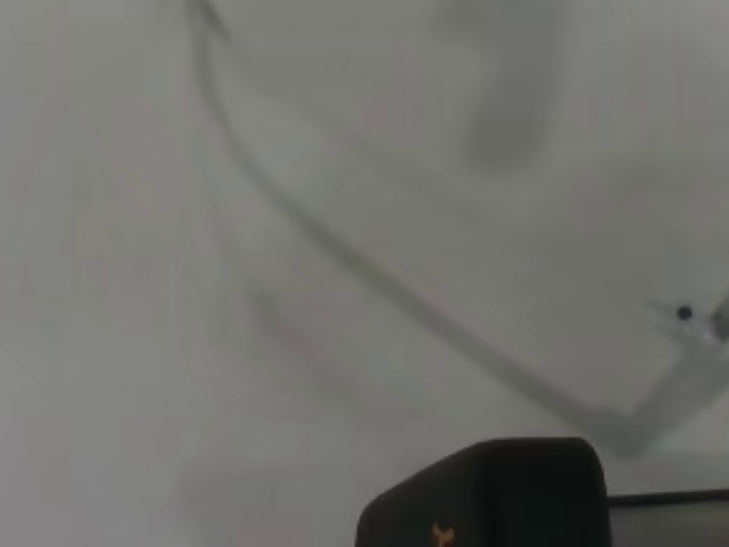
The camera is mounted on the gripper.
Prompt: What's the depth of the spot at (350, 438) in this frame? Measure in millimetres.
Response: ~288 mm

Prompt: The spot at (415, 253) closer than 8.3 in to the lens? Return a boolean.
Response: False

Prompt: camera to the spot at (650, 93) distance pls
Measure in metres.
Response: ~0.294 m

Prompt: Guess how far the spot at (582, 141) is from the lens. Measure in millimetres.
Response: ~294 mm

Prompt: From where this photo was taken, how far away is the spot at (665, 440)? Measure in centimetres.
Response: ~27.6 cm

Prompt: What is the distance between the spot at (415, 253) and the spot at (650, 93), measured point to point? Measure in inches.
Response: ~2.1 in

